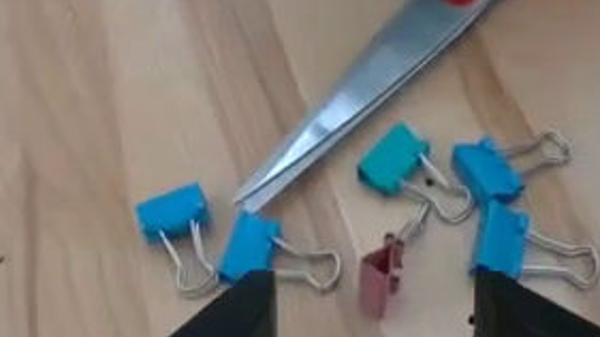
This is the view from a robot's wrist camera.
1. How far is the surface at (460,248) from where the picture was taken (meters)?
0.142 m
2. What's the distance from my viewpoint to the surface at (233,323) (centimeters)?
8.4 cm
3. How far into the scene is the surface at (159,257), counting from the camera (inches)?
6.0 in
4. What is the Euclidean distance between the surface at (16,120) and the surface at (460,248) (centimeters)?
11.8 cm
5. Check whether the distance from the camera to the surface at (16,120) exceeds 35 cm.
No
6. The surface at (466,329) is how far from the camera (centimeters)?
13.3 cm
